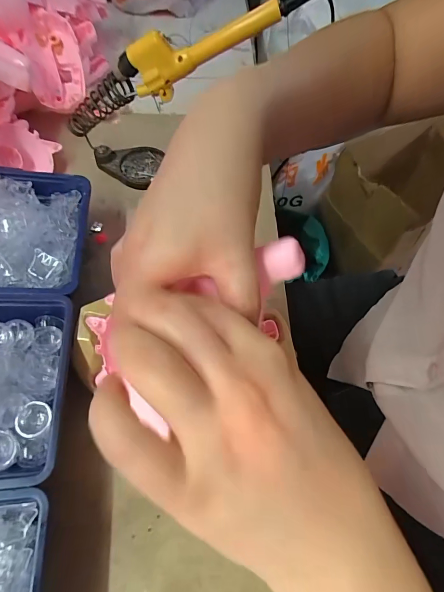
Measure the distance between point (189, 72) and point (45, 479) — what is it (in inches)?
14.63

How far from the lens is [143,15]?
0.64 meters

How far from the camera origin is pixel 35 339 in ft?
0.88

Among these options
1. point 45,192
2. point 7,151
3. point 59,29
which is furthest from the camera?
point 59,29

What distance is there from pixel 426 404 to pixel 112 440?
0.768 ft

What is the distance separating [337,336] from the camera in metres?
0.48

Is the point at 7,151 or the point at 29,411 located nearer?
the point at 29,411

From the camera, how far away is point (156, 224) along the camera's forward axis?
156 millimetres

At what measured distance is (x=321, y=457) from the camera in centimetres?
10.8

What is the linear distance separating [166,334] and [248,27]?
0.32m

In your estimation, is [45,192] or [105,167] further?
[105,167]

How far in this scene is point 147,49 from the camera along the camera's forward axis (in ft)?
1.03

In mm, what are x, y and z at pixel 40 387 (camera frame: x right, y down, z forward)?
(-140, 72, 248)

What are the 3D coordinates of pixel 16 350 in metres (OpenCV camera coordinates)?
(-0.161, 0.044, 0.253)

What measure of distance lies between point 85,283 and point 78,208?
77 millimetres

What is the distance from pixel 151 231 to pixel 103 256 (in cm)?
23.0

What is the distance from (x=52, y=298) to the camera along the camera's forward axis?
10.74 inches

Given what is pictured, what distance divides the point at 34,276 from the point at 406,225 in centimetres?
72.1

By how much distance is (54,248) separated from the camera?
11.93 inches

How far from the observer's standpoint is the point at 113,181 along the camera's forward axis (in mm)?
422

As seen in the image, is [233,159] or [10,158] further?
[10,158]

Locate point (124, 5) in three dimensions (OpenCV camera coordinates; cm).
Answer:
(-17.9, -53.0, 64.1)

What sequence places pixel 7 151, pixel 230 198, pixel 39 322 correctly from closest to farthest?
pixel 230 198 < pixel 39 322 < pixel 7 151
